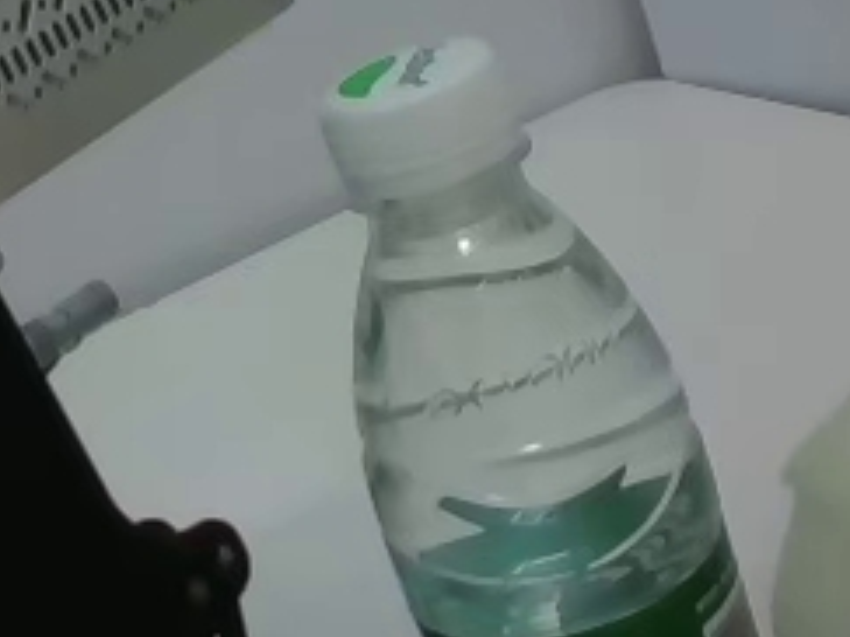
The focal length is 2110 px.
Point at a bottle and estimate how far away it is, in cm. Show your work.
Position in the image: (543, 491)
Edges: (399, 570), (708, 467)
Apparent span = √((708 − 399)² + (570 − 467)²) = 326 px
Physical span ≈ 5.7 cm
Distance = focal length × physical span ÷ apparent span = 2110 × 5.7 ÷ 326 = 36.9 cm
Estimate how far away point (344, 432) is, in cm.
67.3
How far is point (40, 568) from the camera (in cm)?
40.1
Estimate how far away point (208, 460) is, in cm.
69.0
